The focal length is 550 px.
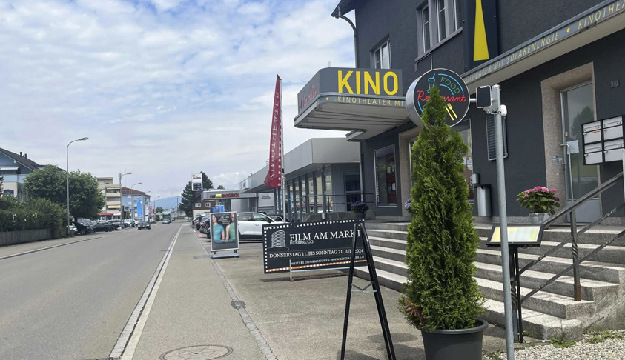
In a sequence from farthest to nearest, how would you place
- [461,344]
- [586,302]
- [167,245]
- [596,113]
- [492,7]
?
[167,245] → [492,7] → [596,113] → [586,302] → [461,344]

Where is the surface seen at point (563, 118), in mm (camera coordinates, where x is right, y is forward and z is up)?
(4651, 10231, 1134)

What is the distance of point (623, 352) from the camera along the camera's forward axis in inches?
210

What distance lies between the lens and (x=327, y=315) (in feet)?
27.5

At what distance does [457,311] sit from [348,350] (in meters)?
1.75

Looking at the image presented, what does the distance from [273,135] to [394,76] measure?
1061 cm

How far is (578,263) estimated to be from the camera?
6.05m

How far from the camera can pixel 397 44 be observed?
17.5 meters

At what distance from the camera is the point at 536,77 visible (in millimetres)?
10603

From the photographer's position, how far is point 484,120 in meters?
12.6

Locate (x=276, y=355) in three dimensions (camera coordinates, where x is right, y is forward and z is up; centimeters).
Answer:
(-40, 620, -199)

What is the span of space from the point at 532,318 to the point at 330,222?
6.55 meters

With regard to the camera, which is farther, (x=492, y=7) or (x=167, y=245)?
(x=167, y=245)

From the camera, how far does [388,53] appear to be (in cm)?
1851

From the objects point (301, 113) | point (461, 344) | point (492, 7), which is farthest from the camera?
point (301, 113)

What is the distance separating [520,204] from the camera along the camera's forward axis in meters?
10.4

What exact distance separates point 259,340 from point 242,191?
5336 cm

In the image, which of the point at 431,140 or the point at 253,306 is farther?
the point at 253,306

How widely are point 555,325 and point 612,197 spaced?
3760 mm

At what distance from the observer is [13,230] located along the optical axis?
3741 cm

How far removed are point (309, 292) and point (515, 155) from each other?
16.5ft

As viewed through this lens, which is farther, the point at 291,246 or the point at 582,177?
the point at 291,246

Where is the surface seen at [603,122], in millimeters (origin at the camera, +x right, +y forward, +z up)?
(4496, 8523, 888)
